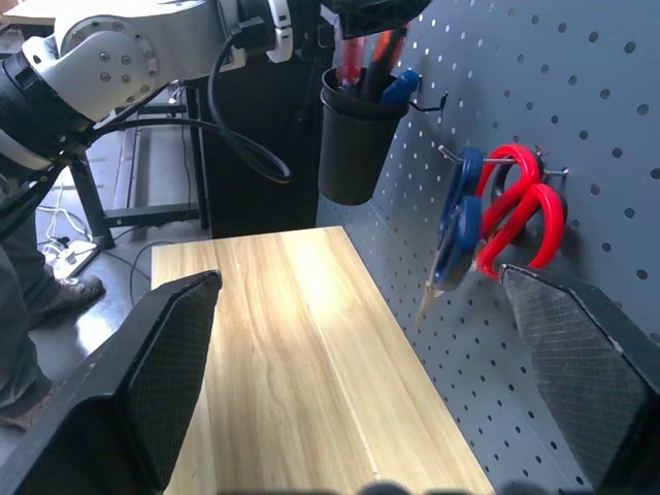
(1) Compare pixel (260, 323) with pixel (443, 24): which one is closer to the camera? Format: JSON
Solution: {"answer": "pixel (443, 24)"}
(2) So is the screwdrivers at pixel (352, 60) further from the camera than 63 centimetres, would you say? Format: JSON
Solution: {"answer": false}
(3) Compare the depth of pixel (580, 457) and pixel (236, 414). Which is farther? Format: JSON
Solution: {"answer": "pixel (236, 414)"}
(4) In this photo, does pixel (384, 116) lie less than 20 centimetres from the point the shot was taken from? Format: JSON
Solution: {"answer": false}
